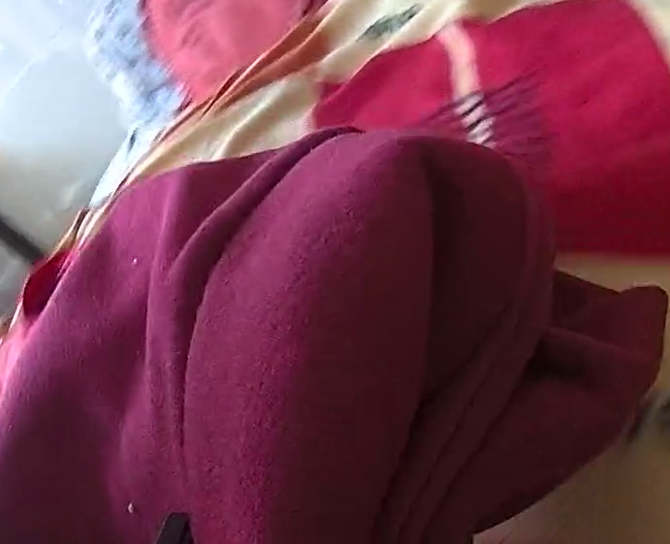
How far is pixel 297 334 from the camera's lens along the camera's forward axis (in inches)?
3.64

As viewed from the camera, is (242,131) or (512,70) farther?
(242,131)

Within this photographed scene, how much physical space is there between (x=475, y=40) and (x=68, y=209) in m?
1.691

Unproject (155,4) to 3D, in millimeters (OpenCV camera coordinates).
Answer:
(-270, -433, 850)

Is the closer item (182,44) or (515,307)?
(515,307)

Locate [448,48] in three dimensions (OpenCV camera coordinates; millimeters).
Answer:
(81, -162, 402)

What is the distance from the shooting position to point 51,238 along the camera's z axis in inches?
74.28

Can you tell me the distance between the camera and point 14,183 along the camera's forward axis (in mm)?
1709

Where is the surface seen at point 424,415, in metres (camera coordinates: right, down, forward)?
(0.015, 0.024, 0.099)

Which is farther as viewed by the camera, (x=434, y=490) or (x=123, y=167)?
(x=123, y=167)

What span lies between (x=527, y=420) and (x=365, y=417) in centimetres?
3.7

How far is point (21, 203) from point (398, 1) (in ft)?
5.517

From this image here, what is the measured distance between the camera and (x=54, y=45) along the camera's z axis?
135.0 cm

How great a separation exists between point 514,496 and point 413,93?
354 mm

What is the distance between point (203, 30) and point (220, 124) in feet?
1.144

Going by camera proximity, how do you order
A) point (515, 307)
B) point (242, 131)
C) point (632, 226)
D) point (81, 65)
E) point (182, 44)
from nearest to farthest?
point (515, 307) → point (632, 226) → point (242, 131) → point (182, 44) → point (81, 65)

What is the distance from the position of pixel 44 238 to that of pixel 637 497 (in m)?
2.058

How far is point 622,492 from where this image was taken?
0.520 feet

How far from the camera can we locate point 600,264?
0.201 meters

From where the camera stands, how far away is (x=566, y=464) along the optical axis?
0.110 metres

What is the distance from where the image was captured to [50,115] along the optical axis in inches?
59.76

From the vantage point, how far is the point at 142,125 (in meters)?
1.096

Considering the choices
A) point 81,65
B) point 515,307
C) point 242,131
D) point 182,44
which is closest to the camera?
point 515,307
